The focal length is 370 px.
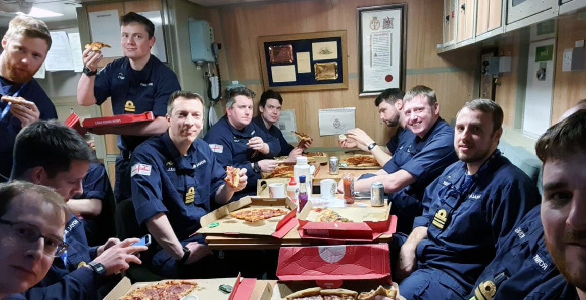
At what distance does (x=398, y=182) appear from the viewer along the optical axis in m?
2.58

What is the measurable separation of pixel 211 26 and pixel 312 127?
1.56 meters

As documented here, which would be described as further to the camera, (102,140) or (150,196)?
(102,140)

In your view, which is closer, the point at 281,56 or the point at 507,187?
the point at 507,187

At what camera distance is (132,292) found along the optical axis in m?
1.55

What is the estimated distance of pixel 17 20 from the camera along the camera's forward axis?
2.17 m

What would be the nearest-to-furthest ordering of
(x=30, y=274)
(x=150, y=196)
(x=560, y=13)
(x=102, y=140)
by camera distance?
(x=30, y=274)
(x=560, y=13)
(x=150, y=196)
(x=102, y=140)

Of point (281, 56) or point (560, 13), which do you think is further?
point (281, 56)

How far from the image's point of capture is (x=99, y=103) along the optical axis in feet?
9.62

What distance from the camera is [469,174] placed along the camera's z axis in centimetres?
199

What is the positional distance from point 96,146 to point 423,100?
3107 millimetres

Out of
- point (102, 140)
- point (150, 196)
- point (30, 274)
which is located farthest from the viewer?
point (102, 140)

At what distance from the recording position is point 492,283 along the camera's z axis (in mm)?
1497

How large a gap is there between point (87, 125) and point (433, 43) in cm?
333

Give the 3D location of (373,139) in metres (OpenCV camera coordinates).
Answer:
(0.92, -0.12, 4.21)

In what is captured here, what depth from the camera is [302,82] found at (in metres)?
4.20

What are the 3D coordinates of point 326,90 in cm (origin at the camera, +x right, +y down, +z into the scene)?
(38, -68, 418)

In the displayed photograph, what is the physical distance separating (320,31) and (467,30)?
5.43 feet

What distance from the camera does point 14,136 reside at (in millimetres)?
2250

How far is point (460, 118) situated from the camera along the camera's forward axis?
80.3 inches

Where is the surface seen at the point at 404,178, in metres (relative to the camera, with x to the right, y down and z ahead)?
(0.78, 0.20, 2.57)

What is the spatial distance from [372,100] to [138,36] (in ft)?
8.14

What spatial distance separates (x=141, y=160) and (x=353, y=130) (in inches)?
82.1
